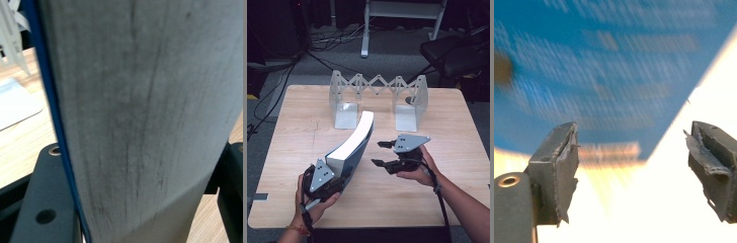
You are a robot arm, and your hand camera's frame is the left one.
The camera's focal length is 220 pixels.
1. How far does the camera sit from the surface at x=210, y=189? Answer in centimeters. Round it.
9 centimeters
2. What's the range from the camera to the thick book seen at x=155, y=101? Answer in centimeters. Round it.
5 centimeters
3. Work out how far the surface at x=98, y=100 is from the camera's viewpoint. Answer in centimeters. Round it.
4 centimeters
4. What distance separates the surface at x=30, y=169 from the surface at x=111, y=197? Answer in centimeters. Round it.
21 centimeters
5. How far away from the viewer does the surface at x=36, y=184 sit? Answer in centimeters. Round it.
7 centimeters
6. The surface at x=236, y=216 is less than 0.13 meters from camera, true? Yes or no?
yes
